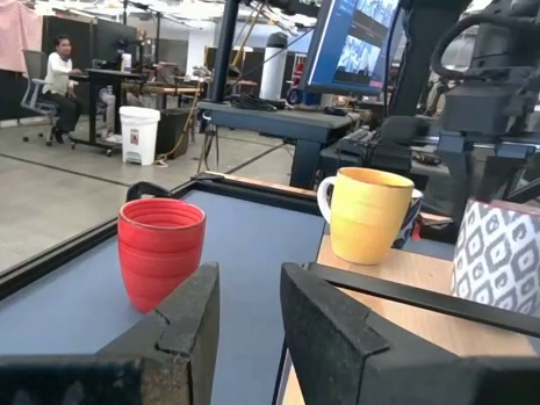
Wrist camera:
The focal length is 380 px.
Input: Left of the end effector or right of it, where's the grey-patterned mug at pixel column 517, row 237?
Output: right
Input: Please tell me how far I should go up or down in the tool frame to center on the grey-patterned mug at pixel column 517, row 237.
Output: down 2.9 in
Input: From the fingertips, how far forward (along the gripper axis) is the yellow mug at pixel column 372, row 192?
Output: 11.9 in
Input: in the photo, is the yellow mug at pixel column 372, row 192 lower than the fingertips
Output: no
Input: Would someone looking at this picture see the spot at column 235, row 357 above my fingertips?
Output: no
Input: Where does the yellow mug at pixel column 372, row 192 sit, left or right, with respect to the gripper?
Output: right
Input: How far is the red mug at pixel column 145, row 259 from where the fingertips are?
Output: 10.4 in
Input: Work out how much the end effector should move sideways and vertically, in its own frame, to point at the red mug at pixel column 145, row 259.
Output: left 3.1 in, down 4.3 in
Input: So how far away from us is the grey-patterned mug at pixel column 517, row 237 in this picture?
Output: 12.4 in
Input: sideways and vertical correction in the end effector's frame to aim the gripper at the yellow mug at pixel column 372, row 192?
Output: right 6.3 in, down 2.6 in
